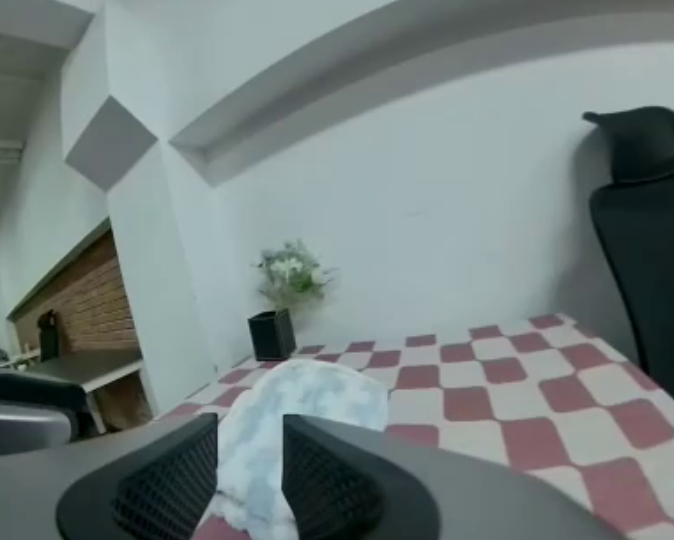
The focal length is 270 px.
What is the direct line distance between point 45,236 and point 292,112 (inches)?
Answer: 81.0 in.
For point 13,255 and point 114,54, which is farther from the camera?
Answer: Point 13,255.
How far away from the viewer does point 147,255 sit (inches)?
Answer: 28.7 in.
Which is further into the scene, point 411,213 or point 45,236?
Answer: Point 45,236.
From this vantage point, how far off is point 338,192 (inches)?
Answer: 28.5 in.
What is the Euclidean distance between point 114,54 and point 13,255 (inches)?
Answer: 130.1 in.
